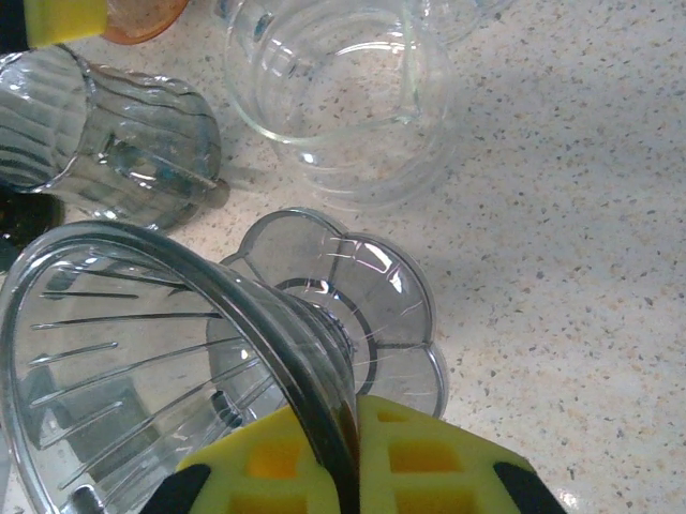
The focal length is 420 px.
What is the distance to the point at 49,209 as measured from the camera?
31.9 cm

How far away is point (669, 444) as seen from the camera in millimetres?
196

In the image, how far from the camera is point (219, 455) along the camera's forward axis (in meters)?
0.065

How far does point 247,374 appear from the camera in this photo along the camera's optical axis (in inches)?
5.68

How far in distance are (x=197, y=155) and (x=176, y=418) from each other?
0.538ft

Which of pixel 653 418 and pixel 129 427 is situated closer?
pixel 129 427

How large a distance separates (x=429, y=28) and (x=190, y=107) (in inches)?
5.92

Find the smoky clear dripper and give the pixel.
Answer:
[161,343]

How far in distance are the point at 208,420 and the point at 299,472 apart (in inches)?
3.65

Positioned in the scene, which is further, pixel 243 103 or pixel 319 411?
pixel 243 103

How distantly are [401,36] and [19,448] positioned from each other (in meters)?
0.258

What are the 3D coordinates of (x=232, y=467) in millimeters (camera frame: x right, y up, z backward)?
(-17, -31, -62)

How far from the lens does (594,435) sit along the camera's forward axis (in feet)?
0.676

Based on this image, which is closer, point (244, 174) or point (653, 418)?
point (653, 418)

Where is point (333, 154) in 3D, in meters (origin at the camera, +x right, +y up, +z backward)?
(-0.007, 0.065, -0.257)

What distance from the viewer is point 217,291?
0.070 m

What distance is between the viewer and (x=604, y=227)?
20.9 cm

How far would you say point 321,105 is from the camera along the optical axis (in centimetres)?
26.1
